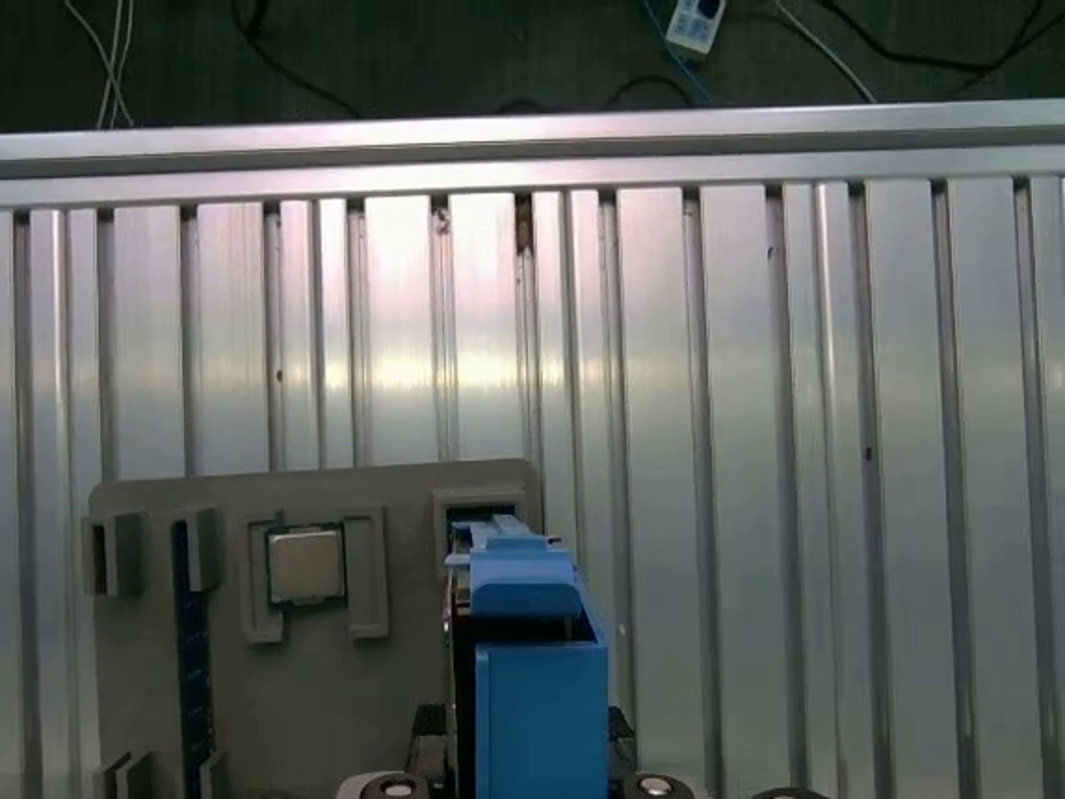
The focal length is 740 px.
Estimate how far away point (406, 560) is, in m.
0.34
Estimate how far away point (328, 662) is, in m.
0.34
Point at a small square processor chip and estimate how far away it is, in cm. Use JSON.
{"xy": [305, 567], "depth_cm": 32.8}
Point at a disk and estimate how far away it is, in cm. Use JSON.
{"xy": [530, 690], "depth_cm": 11.3}
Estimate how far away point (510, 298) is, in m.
0.35
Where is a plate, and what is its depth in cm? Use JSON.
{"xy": [305, 746], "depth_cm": 33.6}
